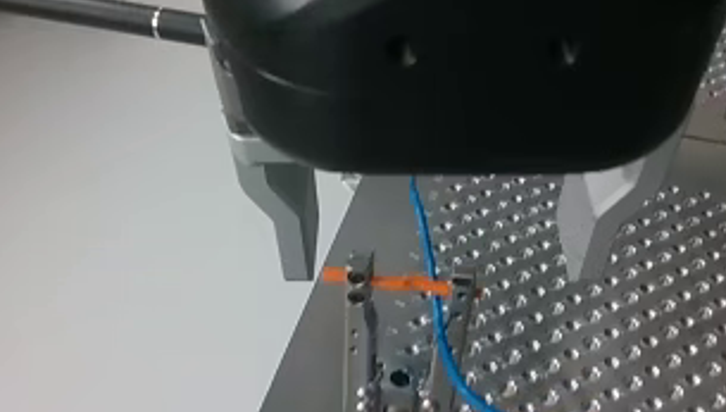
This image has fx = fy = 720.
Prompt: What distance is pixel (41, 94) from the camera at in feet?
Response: 6.1ft

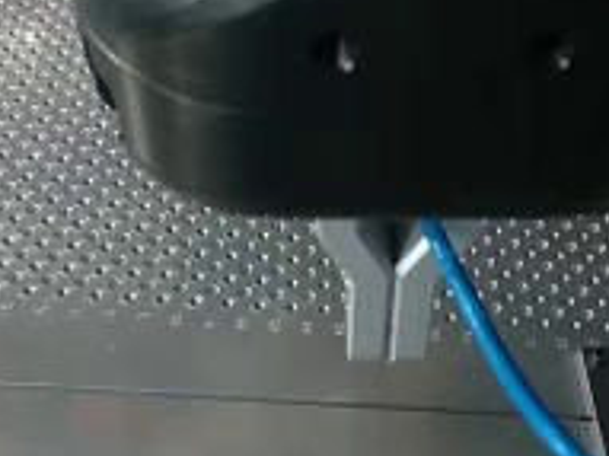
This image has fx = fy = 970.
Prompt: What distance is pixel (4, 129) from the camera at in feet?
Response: 2.3ft

